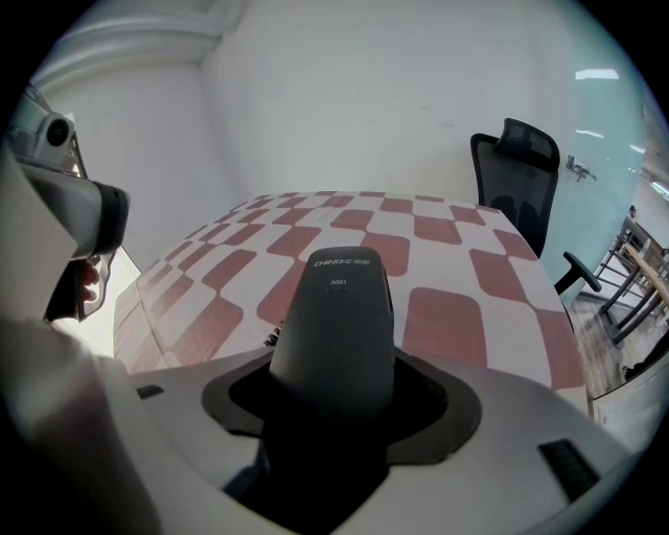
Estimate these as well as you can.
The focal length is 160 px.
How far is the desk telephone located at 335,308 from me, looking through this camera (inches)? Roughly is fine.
4 in

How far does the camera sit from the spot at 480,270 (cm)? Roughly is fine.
15 cm

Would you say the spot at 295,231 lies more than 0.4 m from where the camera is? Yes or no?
no

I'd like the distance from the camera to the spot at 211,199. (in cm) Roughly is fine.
105 cm

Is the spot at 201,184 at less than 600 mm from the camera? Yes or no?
no

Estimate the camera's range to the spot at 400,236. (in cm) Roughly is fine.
21 cm

